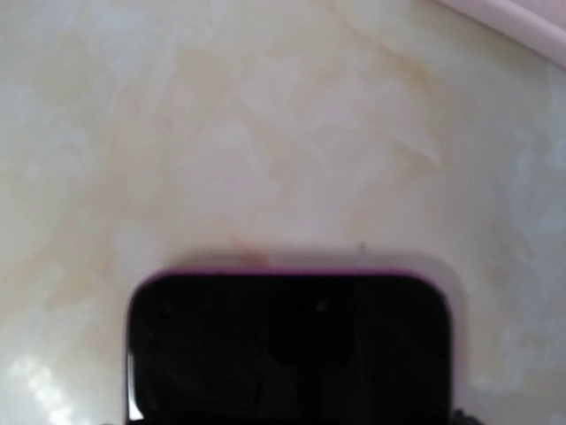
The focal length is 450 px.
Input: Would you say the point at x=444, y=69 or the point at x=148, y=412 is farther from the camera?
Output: The point at x=444, y=69.
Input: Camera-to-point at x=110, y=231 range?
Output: About 10.4 cm.
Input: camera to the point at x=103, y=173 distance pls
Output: About 10.7 cm.
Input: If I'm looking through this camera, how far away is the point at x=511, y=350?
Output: About 9.9 cm.
